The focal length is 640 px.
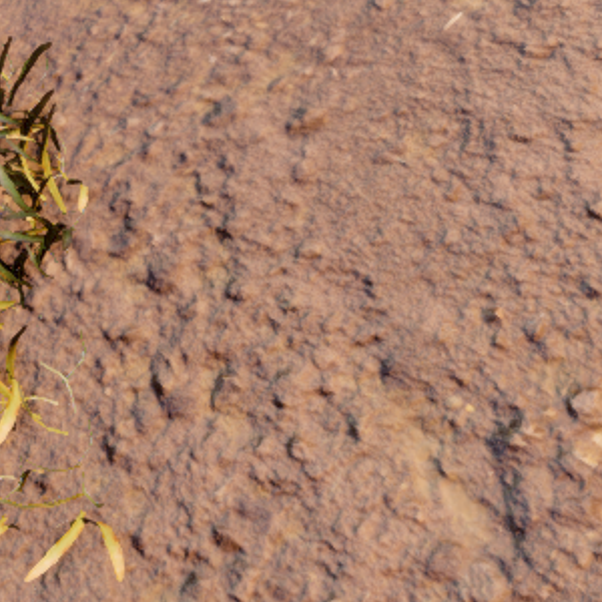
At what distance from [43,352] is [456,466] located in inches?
105

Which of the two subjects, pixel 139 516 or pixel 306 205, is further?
pixel 306 205

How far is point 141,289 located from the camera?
425 centimetres

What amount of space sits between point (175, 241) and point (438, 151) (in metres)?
1.85

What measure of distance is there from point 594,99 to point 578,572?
275 cm

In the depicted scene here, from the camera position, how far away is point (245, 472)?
11.9 feet

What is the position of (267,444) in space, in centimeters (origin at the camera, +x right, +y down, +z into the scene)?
(-20, 78, 367)

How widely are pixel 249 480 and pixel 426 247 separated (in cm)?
171

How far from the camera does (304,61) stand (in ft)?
15.7

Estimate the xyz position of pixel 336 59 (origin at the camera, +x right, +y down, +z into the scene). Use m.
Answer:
(0.25, -1.83, 4.72)

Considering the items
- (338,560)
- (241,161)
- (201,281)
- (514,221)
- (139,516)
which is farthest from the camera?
(241,161)

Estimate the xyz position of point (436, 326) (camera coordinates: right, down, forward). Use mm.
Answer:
(751, 126, 3758)

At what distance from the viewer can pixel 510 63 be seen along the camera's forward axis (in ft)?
14.4

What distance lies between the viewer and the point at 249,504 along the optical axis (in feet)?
11.7

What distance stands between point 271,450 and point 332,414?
1.28ft

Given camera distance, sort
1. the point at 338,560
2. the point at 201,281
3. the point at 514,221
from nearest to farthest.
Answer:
1. the point at 338,560
2. the point at 514,221
3. the point at 201,281

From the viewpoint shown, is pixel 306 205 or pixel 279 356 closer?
pixel 279 356

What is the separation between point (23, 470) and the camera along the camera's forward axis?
3.88 m

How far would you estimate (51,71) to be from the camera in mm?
5349

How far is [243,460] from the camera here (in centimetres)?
366

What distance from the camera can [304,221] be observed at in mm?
4209

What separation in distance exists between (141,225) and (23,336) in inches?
43.5

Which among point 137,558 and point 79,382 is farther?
point 79,382
